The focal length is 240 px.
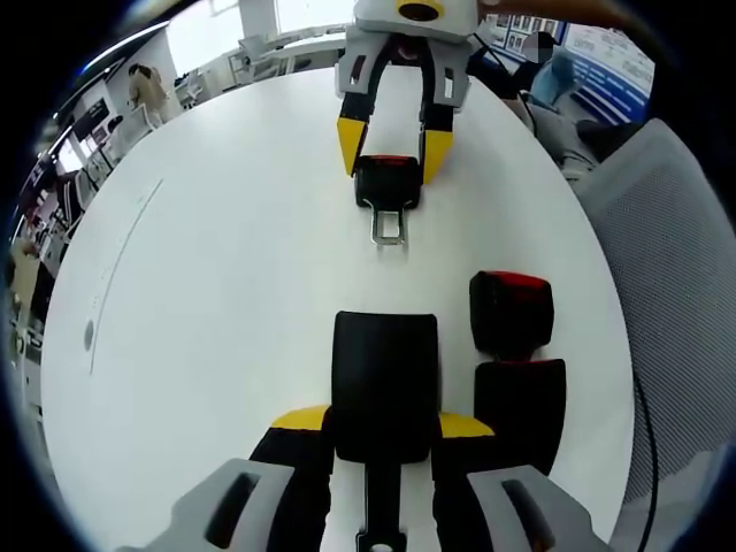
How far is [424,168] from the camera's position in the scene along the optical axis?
6.95 inches

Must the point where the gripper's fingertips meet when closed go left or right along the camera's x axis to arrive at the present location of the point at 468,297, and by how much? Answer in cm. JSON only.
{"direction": "right", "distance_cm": 5.5}

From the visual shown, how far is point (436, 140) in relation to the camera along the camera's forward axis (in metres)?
0.16

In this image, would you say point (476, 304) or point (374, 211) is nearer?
point (476, 304)

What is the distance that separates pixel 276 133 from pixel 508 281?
29.8 centimetres

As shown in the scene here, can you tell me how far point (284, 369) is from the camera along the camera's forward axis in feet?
0.44

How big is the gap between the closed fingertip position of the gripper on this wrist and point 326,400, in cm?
3.6

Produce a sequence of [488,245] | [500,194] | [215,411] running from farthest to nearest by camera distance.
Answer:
[500,194] → [488,245] → [215,411]

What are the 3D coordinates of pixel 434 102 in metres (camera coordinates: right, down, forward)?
(0.042, -0.144, 0.141)

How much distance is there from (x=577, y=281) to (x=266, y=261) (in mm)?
252

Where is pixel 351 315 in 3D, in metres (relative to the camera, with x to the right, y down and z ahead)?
(-0.013, 0.011, 0.114)

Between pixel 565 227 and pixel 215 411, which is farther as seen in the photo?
pixel 565 227

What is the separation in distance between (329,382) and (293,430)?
2.08 inches

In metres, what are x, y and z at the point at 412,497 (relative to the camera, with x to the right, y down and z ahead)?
(0.019, 0.119, 0.102)

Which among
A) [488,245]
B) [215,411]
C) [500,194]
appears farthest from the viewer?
[500,194]

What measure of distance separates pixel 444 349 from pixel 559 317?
0.319ft

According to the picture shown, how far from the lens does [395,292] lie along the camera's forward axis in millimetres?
152

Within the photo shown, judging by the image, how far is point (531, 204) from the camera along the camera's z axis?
189 mm

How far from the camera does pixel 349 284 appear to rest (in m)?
0.15

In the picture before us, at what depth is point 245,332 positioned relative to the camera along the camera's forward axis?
0.14m

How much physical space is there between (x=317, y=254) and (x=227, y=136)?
0.28m

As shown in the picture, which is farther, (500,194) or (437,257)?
(500,194)

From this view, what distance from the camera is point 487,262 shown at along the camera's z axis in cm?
16.2

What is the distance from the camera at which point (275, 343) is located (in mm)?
139

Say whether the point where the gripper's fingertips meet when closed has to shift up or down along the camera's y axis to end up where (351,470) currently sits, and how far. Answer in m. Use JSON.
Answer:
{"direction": "down", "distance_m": 0.042}

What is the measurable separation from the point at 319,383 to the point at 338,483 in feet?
0.21

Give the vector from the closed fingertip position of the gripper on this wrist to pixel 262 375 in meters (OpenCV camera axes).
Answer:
(-0.075, -0.007, 0.015)
